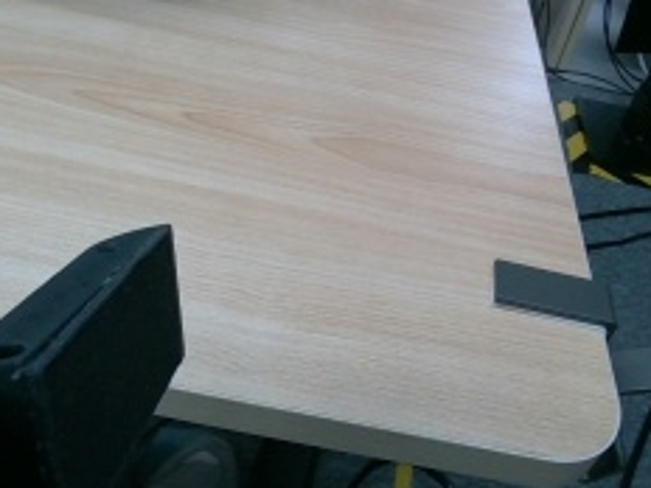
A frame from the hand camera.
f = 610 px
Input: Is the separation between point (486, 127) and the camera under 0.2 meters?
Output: no
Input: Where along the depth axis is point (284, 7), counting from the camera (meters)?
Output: about 0.471 meters
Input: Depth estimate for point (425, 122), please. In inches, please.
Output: about 15.1 inches
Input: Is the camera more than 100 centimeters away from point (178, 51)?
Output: no
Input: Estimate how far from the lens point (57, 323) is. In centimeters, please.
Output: about 7.1 centimeters
